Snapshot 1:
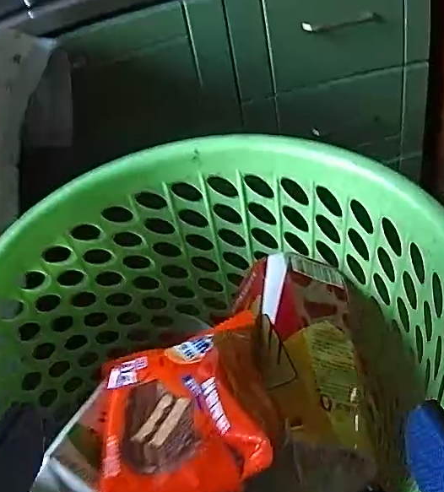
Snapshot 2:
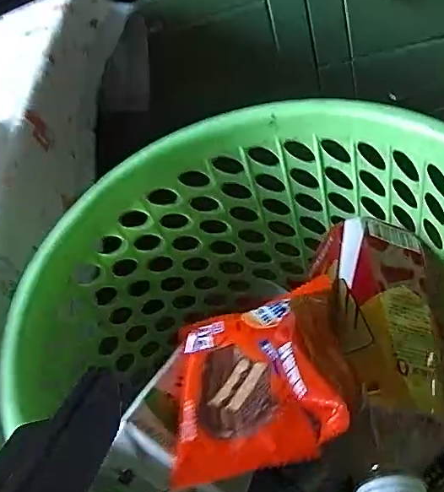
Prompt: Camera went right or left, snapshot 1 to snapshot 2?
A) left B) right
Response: A) left

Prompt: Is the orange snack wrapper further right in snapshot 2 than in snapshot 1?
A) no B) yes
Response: B) yes

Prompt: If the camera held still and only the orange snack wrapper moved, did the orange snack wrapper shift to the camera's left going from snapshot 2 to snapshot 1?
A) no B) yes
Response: B) yes

